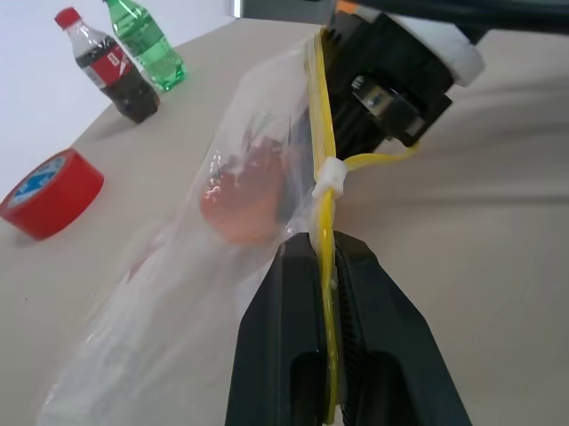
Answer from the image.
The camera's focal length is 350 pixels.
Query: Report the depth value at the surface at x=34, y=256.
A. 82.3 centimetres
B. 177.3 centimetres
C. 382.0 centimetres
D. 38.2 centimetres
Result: D
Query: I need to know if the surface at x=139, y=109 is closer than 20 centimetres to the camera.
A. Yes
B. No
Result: B
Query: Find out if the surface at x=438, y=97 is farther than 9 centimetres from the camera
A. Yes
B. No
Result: A
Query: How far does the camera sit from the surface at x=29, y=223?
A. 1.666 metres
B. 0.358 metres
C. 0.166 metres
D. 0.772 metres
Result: B
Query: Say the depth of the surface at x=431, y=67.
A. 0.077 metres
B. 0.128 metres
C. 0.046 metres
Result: B
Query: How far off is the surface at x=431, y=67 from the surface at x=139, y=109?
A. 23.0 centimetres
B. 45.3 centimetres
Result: B
